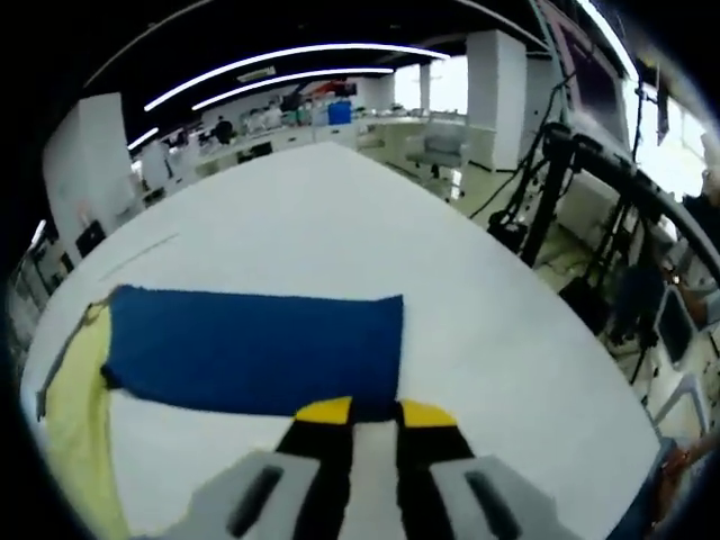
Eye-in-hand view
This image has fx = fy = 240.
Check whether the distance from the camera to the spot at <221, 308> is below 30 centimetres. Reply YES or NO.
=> YES.
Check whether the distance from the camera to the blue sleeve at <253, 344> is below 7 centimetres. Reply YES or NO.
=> NO.
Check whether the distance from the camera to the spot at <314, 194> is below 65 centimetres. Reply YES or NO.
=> YES.
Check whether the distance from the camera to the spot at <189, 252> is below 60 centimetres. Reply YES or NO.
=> YES.
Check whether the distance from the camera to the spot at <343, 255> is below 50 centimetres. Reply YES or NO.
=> YES.
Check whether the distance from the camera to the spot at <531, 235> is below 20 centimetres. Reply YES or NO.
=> NO.
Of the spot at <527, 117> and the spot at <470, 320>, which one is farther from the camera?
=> The spot at <527, 117>.
